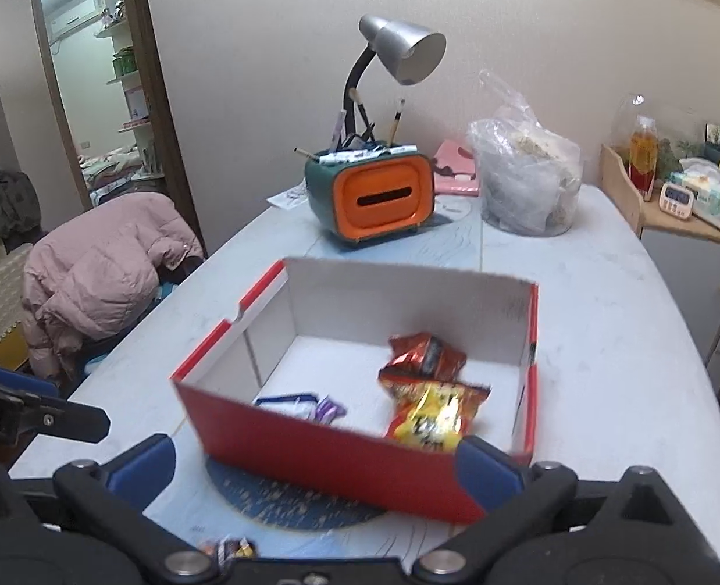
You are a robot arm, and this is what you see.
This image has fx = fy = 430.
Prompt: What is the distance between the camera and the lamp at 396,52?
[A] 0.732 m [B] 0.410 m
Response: [A]

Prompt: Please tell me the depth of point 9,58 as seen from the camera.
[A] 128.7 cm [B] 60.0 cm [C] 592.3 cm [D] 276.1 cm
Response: [A]

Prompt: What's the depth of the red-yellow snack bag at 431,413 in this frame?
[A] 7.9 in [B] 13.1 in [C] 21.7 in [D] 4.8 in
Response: [B]

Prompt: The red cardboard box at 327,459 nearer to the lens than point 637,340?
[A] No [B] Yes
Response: [B]

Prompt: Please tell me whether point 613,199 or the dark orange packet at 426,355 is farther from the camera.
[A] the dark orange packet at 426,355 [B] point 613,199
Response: [B]

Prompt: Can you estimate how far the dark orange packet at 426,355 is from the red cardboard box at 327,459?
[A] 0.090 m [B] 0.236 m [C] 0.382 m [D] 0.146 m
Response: [D]

